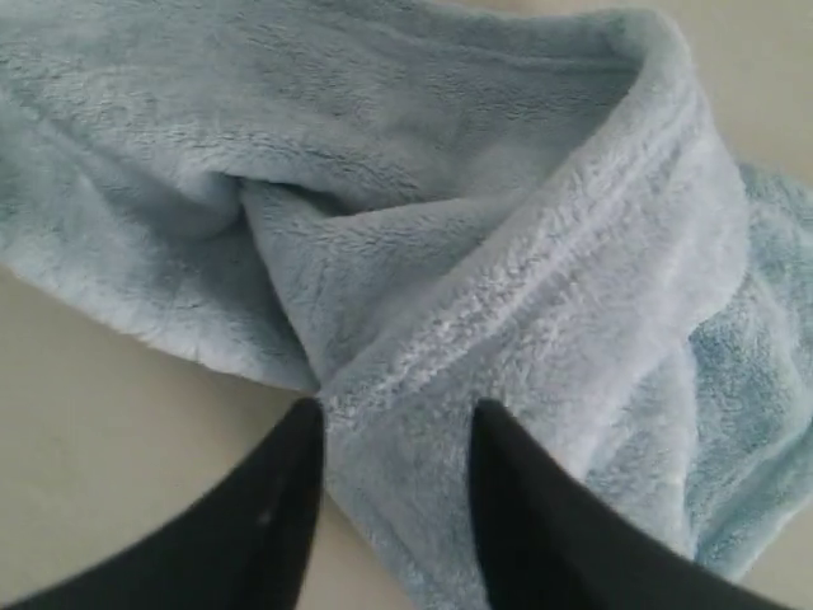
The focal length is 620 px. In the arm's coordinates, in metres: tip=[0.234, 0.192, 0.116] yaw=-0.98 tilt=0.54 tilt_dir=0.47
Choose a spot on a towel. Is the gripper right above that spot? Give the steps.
Towel: pixel (292, 177)
Where the gripper would land: (372, 418)
Gap right in the picture ~ -0.033 m
Gap up in the picture ~ 0.086 m
Picture right, in the arm's axes = (cos(yaw), sin(yaw)) = (cos(-0.98), sin(-0.98)) = (0.557, -0.830)
Picture up, in the arm's axes = (-sin(yaw), cos(yaw)) = (0.830, 0.557)
Move = gap right * picture right + gap up * picture up = -0.033 * (0.557, -0.830) + 0.086 * (0.830, 0.557) = (0.053, 0.075) m
New position = tip + move = (0.234, 0.192) + (0.053, 0.075) = (0.287, 0.267) m
Length of the move = sqrt(0.053**2 + 0.075**2) = 0.092 m
Lined up (within 0.02 m)? 0.092 >= 0.02, so no
